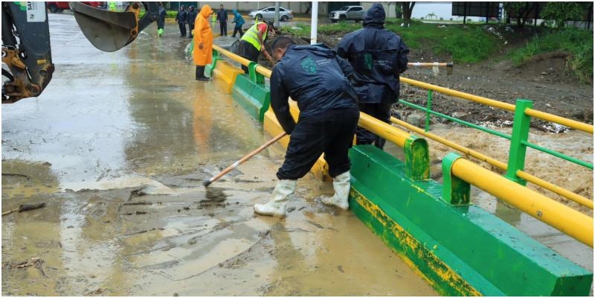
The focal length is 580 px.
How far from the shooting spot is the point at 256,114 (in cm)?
850

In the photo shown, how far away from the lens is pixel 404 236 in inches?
157

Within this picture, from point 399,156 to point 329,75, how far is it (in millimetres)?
3037

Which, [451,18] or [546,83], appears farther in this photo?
[451,18]

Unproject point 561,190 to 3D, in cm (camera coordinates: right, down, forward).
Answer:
(204, 32, 448)

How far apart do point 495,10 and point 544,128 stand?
2485 centimetres

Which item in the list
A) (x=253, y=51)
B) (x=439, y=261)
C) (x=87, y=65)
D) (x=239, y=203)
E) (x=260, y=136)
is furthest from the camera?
(x=87, y=65)

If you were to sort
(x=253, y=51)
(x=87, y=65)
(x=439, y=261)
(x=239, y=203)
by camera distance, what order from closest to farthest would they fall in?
(x=439, y=261) < (x=239, y=203) < (x=253, y=51) < (x=87, y=65)

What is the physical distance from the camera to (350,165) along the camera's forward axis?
489 centimetres

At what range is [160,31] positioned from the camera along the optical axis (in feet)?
77.9

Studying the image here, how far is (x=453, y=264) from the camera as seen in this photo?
3432 millimetres

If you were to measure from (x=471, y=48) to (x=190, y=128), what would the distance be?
19826 millimetres

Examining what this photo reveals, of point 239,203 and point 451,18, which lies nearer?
point 239,203

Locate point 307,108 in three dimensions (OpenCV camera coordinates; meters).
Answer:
(0.08, -0.31, 4.41)

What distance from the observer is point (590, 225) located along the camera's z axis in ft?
8.14

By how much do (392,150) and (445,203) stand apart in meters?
3.92

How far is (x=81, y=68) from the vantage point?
13.6 meters

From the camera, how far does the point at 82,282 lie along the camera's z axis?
3609mm

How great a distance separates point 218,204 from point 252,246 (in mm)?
943

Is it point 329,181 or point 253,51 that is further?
point 253,51

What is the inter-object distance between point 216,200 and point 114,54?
12815mm

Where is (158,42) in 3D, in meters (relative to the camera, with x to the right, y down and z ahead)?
(-5.13, -3.90, 21.28)

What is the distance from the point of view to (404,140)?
13.7ft
